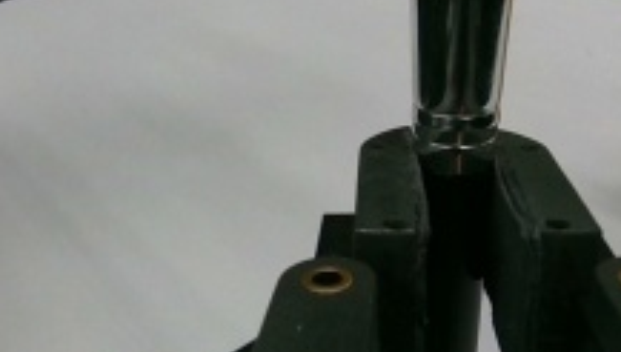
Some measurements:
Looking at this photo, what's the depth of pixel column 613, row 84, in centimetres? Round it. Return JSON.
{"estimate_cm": 34}
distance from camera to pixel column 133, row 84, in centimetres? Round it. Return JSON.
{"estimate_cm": 42}
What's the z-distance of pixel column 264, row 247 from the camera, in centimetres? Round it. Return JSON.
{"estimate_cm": 29}
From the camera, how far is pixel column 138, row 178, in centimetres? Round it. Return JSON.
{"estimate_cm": 34}
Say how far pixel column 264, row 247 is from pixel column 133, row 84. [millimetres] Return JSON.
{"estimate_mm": 179}
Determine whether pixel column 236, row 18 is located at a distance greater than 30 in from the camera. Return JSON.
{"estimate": false}
